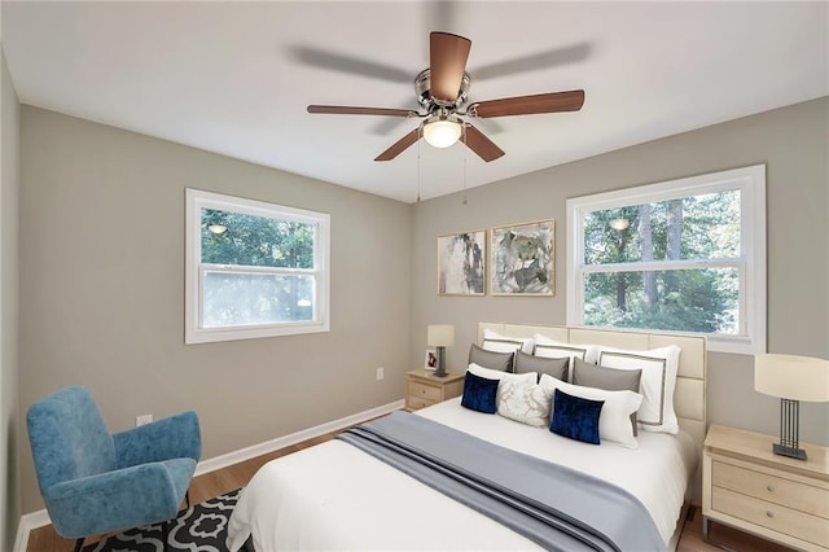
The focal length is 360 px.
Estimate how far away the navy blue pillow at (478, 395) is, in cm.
264.5
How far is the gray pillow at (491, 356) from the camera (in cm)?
294.3
